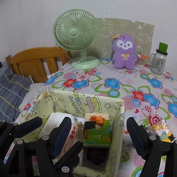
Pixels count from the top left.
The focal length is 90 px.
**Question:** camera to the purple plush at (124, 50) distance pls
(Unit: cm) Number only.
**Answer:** 46.0

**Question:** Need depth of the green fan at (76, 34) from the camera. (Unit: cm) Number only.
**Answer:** 37.0

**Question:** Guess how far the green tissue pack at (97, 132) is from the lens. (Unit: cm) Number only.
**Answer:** 16.6

